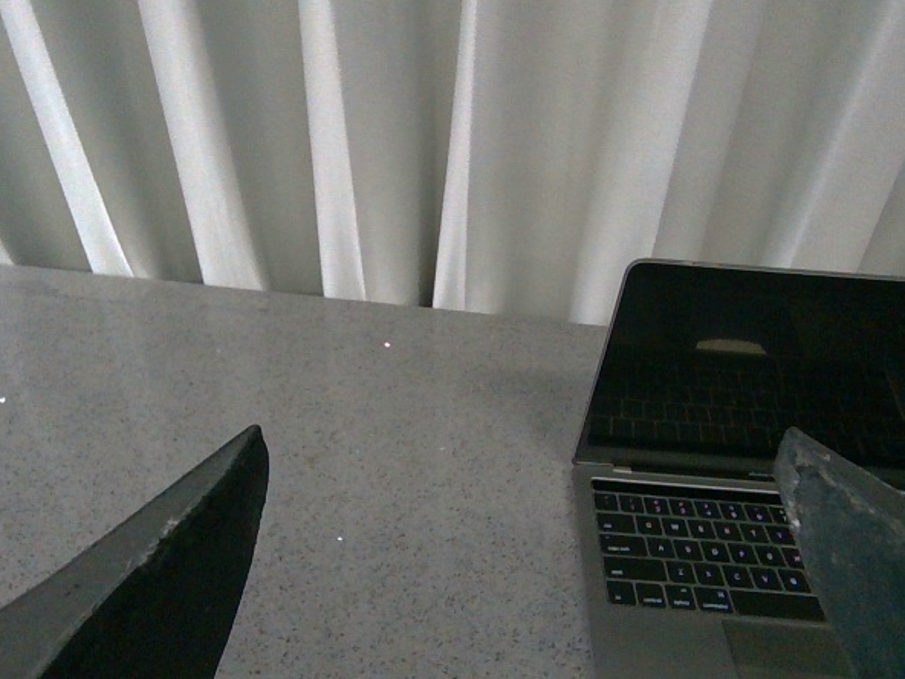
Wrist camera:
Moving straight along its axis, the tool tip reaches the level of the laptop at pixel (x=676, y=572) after 183 millimeters.
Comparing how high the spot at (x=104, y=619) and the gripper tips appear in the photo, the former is lower.
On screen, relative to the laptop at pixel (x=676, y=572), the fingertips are higher.
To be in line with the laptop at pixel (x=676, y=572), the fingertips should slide 133 millimeters to the right.
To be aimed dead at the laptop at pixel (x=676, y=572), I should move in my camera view down.
